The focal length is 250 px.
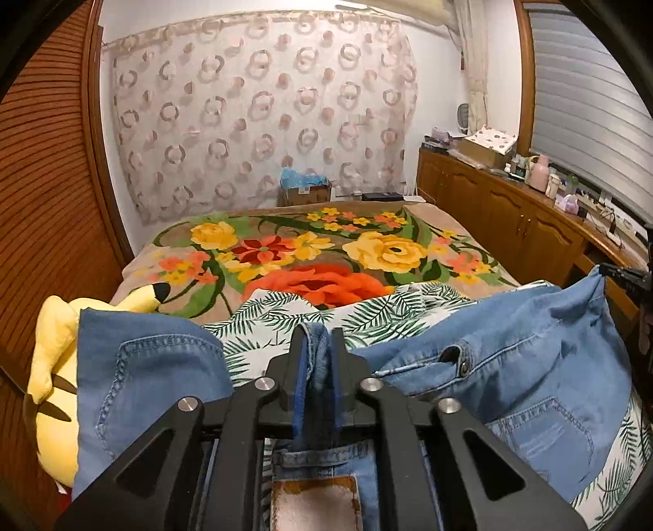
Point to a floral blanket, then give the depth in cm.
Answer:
(327, 253), 80.9 cm

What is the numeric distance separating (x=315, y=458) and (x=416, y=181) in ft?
7.314

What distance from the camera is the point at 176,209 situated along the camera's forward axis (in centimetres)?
157.5

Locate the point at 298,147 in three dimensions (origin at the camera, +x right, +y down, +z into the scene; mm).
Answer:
(-154, -893, 1598)

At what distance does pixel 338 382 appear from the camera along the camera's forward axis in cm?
7.8

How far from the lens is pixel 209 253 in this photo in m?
0.790

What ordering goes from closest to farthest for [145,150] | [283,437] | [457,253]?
[283,437] < [457,253] < [145,150]

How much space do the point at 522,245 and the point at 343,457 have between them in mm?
1514

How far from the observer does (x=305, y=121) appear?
1504mm

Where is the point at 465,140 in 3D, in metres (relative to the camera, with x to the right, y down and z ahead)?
(1.018, -0.956, 1.380)

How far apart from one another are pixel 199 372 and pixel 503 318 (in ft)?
0.833

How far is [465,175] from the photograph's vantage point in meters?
1.425

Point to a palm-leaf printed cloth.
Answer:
[327,315]

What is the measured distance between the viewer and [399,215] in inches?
44.30

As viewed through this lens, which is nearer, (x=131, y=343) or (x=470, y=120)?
(x=131, y=343)

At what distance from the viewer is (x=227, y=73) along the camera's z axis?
3.815 ft

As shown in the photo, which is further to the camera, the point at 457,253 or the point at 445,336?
the point at 457,253

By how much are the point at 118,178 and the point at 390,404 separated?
204.5 cm

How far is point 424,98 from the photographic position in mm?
1547

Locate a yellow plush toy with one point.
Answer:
(53,368)
